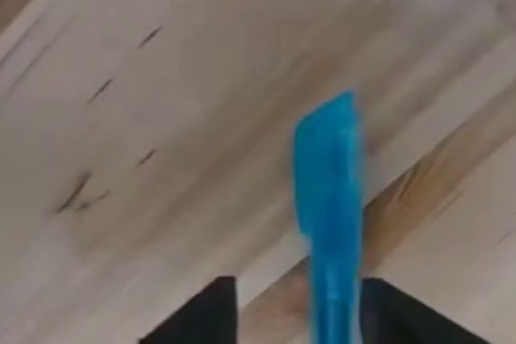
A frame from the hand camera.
What side-to-side motion aligns the claw with the light-blue marker @ [328, 227]?
=> 7 millimetres right
Report the depth value at the light-blue marker @ [328, 227].
=> approx. 126 millimetres
